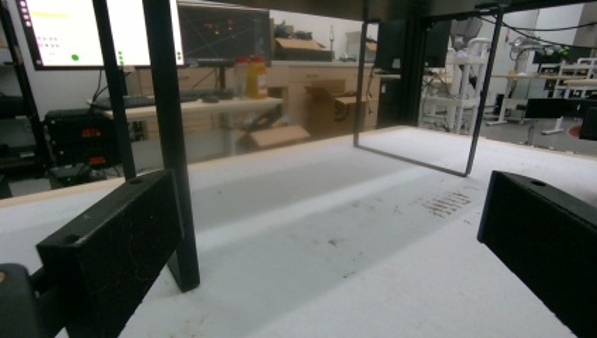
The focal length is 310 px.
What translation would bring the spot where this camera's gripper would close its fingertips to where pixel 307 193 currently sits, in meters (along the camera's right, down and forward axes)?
(0.001, 0.020, 0.234)

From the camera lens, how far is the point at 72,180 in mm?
1296

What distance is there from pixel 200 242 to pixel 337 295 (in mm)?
120

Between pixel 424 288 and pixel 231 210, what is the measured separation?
0.613 feet

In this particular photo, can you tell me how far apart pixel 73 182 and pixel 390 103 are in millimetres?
1328

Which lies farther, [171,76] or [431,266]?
[431,266]

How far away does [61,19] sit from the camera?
1243mm

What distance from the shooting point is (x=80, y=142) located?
1.642 m

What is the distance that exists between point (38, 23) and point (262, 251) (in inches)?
60.75

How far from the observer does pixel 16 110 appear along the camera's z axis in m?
1.918

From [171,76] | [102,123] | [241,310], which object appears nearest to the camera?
[171,76]

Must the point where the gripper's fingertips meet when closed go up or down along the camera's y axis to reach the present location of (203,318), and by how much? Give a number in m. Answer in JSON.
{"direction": "down", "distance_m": 0.078}

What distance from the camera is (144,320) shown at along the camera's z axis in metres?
0.172

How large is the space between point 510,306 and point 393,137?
464mm

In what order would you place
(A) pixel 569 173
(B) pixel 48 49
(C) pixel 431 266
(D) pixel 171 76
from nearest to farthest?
1. (D) pixel 171 76
2. (C) pixel 431 266
3. (A) pixel 569 173
4. (B) pixel 48 49

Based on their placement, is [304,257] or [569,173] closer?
[304,257]

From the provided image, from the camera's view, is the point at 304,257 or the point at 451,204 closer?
the point at 304,257

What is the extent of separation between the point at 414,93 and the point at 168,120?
69.3 cm

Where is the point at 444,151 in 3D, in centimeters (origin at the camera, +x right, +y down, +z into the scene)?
(25.0, -3.1, 52.3)

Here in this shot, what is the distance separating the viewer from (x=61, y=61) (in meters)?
1.284

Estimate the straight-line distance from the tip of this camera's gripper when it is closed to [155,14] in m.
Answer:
0.118

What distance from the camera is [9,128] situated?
2.141m

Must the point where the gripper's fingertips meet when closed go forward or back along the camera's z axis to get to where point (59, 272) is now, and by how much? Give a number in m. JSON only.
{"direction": "back", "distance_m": 0.062}

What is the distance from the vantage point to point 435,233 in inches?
10.51

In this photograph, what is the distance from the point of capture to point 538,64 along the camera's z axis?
2.708 metres

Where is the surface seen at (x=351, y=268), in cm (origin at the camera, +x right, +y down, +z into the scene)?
(3.8, 7.1, 21.9)

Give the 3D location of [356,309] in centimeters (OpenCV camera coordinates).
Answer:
(3.5, 8.4, 18.2)
